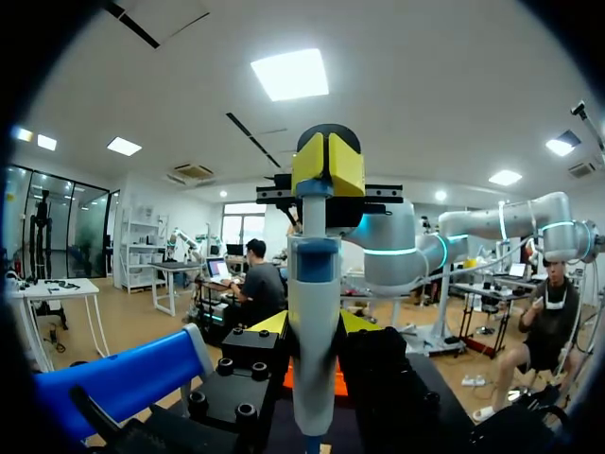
The spot at (272, 235) has a depth from the camera of 564 cm.
The distance from the camera to the spot at (391, 87) is 142 cm.
The spot at (260, 134) and the spot at (194, 90) differ in depth, and the closer of them is the spot at (194, 90).
The depth of the spot at (184, 266) is 270 cm.
The distance from the camera to the spot at (202, 272) is 254 cm.
